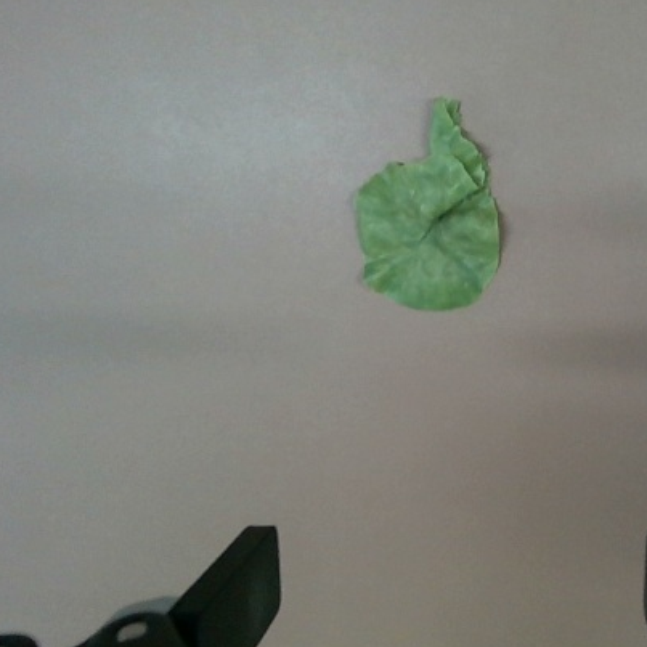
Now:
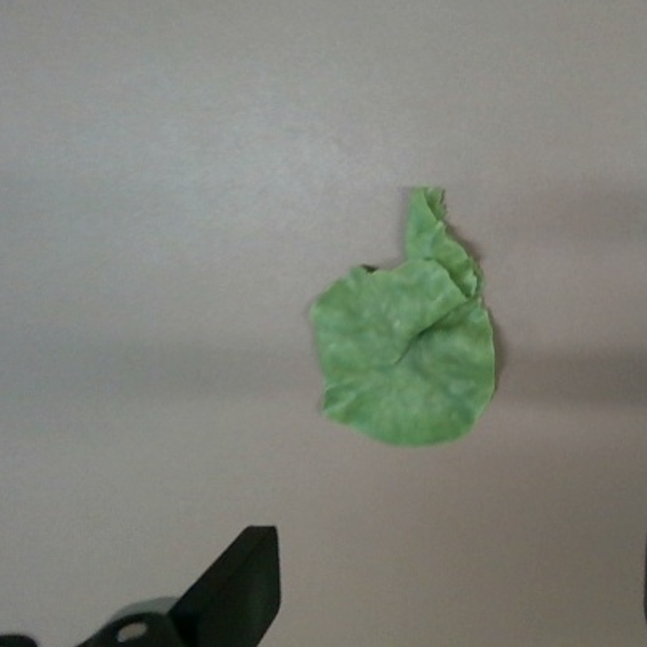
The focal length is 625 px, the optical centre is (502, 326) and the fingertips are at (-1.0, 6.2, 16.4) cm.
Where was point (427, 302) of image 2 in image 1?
[446, 189]
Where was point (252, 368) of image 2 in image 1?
[307, 247]
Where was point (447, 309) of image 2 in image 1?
[461, 195]
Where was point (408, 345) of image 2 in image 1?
[431, 225]
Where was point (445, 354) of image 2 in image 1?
[460, 232]
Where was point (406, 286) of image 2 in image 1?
[430, 176]
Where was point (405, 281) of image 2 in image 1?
[429, 172]
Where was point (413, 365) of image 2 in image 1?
[434, 242]
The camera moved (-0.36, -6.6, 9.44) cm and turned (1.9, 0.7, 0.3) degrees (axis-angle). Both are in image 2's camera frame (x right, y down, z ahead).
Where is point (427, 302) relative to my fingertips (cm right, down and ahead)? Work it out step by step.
In image 1: (446, 189)
Lens distortion: small
With the camera's turn undone = (446, 189) rotated by (-1.9, -0.7, -0.3) degrees = (438, 211)
Parallax in y = 211 - 302 = -91 px
Pixels from centre = 211 - 326 = -115 px
Depth = (focal length * move down - pixels from centre * move ahead) / parallax = (625 * (-6.6) - (-115) * 9.44) / (-91) = (-4125 - (-1085.6)) / (-91) = -3039.4 / (-91) = 33.4 cm
Right of the camera = (x - centre x) * depth / focal length = (427 - 502) * 33.4 / 625 = -4.0 cm
Down from the camera = (y - centre y) * depth / focal length = (302 - 326) * 33.4 / 625 = -1.3 cm
Offset = (right, down, depth) - fingertips = (-4.0, -1.3, 33.4) - (-1.0, 6.2, 16.4) = (-3.0, -7.5, 17.0) cm
If I closed now, would that point be between the fingertips? no
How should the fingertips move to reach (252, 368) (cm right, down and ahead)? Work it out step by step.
In image 1: (307, 247)
Lens distortion: small
With the camera's turn undone = (307, 247) rotated by (-1.9, -0.7, -0.3) degrees = (299, 269)
Parallax in y = 269 - 368 = -99 px
Pixels from centre = 269 - 326 = -57 px
Depth = (focal length * move down - pixels from centre * move ahead) / parallax = (625 * (-6.6) - (-57) * 9.44) / (-99) = (-4125 - (-538.08)) / (-99) = -3586.92 / (-99) = 36.2 cm
Right of the camera = (x - centre x) * depth / focal length = (252 - 502) * 36.2 / 625 = -14.5 cm
Down from the camera = (y - centre y) * depth / focal length = (368 - 326) * 36.2 / 625 = 2.4 cm
Offset = (right, down, depth) - fingertips = (-14.5, 2.4, 36.2) - (-1.0, 6.2, 16.4) = (-13.5, -3.8, 19.8) cm
If I closed now, would that point be between the fingertips? no
